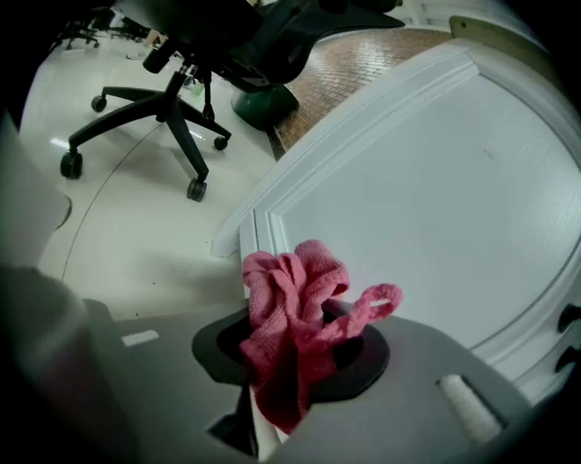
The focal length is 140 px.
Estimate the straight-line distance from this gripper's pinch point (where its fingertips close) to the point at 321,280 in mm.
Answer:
37

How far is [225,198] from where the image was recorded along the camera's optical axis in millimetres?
479

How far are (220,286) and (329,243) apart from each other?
12.38 inches

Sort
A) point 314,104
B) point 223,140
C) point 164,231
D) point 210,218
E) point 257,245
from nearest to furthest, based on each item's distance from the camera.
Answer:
point 257,245 < point 164,231 < point 210,218 < point 223,140 < point 314,104

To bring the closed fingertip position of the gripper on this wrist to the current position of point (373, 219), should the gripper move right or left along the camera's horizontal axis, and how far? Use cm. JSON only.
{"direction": "right", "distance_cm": 7.4}

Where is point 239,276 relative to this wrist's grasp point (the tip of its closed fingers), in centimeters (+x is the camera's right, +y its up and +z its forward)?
(-14.3, -8.4, 25.4)

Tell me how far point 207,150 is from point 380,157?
0.71 meters

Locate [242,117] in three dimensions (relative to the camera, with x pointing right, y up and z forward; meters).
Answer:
(-0.511, 1.150, 1.139)

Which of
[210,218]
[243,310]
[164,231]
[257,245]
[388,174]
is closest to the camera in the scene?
[243,310]

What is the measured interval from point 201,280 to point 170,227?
0.522 feet

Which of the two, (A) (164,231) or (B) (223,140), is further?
(B) (223,140)

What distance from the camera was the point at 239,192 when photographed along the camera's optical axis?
1.818 feet

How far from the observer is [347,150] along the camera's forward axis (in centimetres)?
13.2

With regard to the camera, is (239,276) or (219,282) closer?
(219,282)

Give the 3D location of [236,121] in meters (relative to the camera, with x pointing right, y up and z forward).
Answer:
(-0.502, 0.961, 0.997)

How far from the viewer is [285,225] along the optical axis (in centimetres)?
17.3

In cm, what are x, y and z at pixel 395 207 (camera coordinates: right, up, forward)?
(8.2, 1.6, 9.4)

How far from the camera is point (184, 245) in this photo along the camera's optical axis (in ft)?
0.97

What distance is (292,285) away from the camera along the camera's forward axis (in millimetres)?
90

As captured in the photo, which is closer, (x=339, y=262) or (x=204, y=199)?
(x=339, y=262)

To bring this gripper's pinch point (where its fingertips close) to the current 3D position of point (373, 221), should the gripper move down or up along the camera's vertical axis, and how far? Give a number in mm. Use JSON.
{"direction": "up", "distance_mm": 59}

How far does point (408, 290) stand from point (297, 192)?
15.0 centimetres

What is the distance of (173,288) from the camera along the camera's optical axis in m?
0.23

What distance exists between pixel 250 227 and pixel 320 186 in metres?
0.13

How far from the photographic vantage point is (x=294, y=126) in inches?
44.19

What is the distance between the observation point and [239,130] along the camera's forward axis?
0.94 meters

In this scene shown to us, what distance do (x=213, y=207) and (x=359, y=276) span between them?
1.520ft
